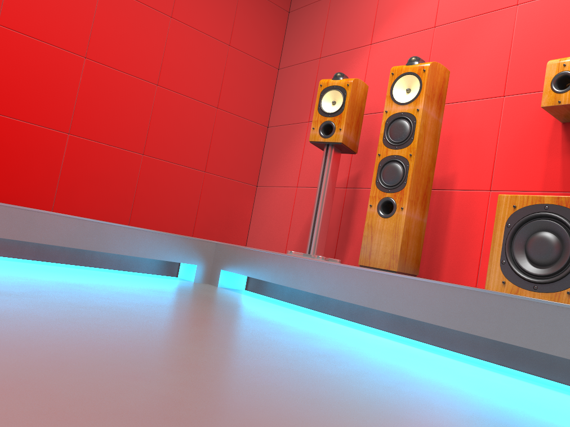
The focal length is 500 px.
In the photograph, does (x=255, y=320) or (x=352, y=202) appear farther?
(x=352, y=202)

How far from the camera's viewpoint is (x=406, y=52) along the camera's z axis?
3135 mm

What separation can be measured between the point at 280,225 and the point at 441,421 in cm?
287

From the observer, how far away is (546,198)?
5.66ft

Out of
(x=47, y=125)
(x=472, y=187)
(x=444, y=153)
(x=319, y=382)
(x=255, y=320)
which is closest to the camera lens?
(x=319, y=382)

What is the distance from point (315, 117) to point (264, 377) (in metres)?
1.99

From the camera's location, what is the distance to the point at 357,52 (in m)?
3.48

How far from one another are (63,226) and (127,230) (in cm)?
32

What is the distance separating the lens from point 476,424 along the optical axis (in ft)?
3.09

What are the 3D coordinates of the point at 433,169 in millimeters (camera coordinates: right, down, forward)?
(725, -215, 2441)

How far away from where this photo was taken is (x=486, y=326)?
1620 millimetres

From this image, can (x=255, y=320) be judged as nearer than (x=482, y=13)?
Yes

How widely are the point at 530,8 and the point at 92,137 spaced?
2.65m

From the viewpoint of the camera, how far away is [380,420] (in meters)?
0.86

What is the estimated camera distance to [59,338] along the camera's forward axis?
3.38 feet

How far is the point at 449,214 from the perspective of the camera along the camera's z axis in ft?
8.85

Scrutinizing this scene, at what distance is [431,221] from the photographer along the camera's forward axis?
9.10ft

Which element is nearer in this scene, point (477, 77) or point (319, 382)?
point (319, 382)

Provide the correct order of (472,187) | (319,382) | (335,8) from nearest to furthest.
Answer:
(319,382), (472,187), (335,8)

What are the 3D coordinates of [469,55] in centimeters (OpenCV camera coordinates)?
(103, -88, 279)

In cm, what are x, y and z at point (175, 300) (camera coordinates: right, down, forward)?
(-42, 34, 193)

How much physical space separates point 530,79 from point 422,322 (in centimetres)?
138

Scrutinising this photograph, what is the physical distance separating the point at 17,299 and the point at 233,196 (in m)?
2.62
